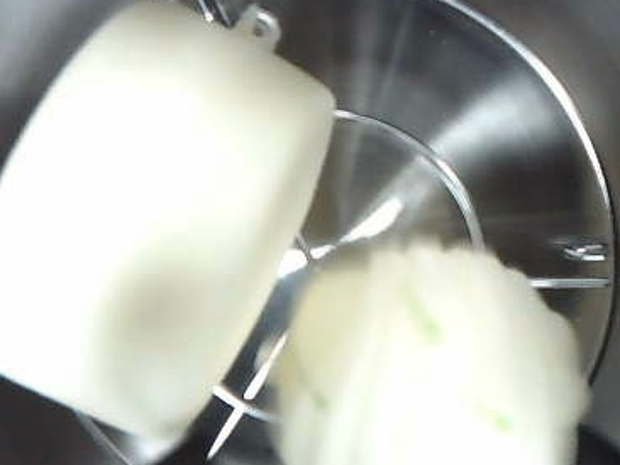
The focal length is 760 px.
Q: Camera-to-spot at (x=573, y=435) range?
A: It's 10.8 cm away.
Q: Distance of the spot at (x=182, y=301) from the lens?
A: I'd say 10.4 cm.
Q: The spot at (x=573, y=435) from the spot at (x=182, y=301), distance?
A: roughly 6.0 cm
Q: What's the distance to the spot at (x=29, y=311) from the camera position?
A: 10.2 cm, roughly.
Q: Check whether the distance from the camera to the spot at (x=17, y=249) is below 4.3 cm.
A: no
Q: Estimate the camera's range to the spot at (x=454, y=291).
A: About 11.5 cm from the camera.
